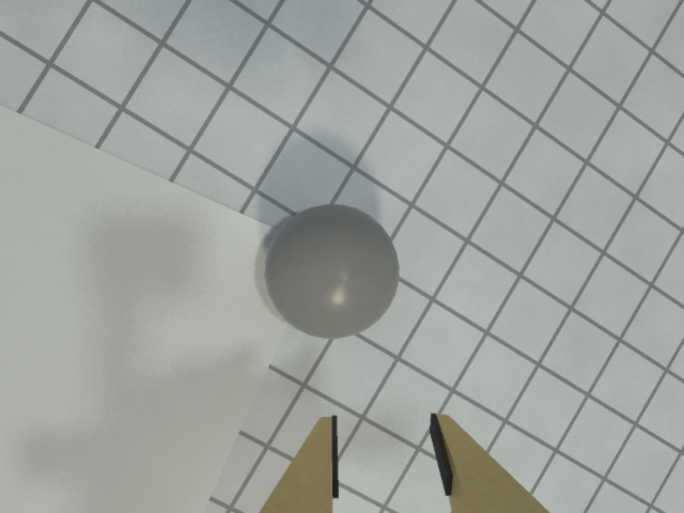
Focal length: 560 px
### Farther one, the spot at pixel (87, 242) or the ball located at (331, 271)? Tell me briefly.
The spot at pixel (87, 242) is farther.

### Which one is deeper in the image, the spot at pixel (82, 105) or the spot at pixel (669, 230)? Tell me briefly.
The farther one is the spot at pixel (669, 230).

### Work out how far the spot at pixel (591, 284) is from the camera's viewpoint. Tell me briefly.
Its depth is about 24.2 centimetres.

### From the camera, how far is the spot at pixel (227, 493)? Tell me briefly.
Roughly 22.0 centimetres from the viewpoint.

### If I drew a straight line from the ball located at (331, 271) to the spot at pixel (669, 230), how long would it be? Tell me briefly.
That's roughly 16.7 centimetres.

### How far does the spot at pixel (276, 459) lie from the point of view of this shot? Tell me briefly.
Estimated at 22.3 centimetres.

